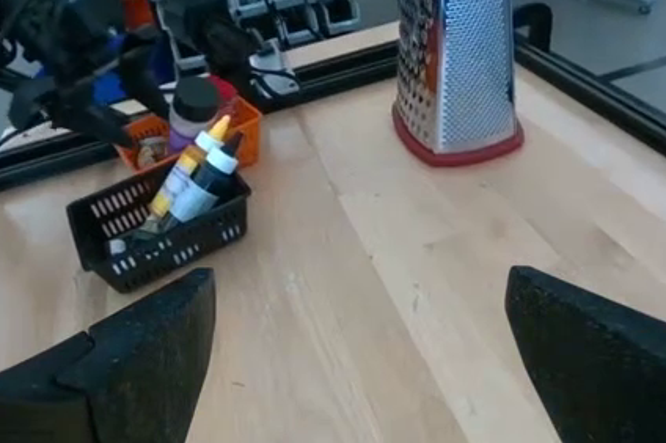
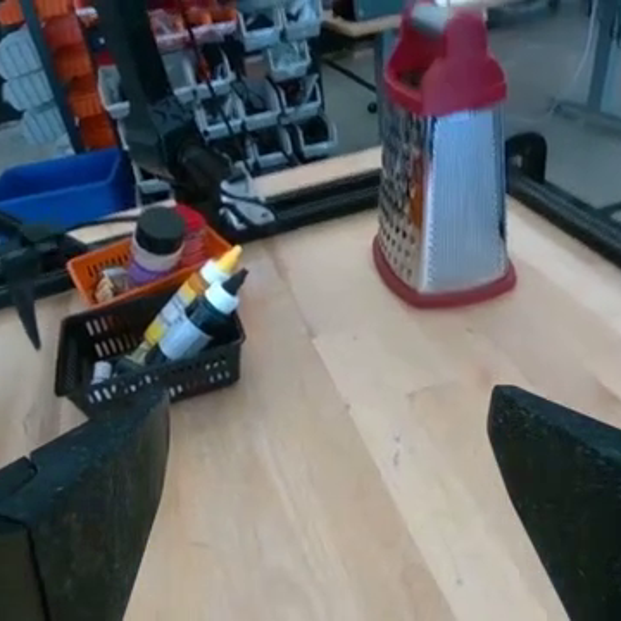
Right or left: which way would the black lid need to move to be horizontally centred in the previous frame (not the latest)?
right

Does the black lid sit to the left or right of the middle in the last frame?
left

